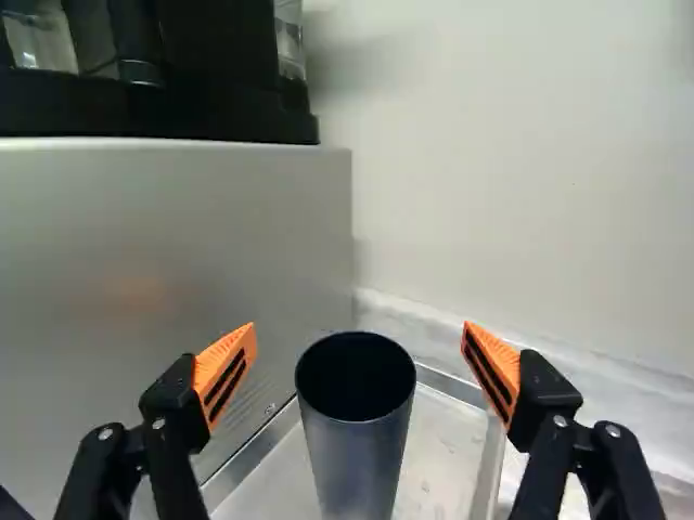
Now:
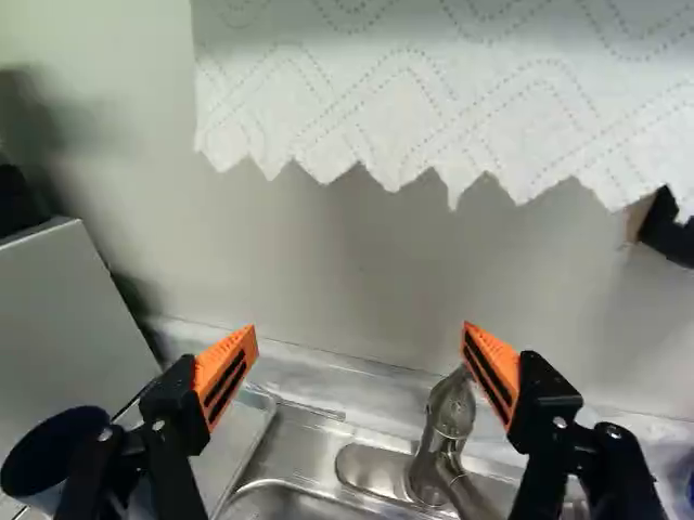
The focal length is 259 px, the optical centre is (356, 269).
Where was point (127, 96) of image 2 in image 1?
[425, 26]
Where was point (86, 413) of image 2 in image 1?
[361, 342]
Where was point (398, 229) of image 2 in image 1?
out of view
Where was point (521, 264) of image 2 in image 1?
out of view
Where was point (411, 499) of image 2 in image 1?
out of view
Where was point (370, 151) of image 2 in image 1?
moved
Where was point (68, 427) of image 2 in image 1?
[336, 357]
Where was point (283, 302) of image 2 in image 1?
[534, 273]
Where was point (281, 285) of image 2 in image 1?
[543, 248]
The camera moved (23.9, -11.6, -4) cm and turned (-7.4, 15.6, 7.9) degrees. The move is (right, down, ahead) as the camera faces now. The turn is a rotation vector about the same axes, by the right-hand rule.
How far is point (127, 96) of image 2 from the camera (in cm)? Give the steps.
In image 1: (425, 26)
Lens distortion: too large to triangulate
Estimated depth ~ 30.3 cm
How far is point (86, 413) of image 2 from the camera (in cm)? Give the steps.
In image 1: (361, 342)
Lens distortion: too large to triangulate
Estimated depth ~ 26.6 cm
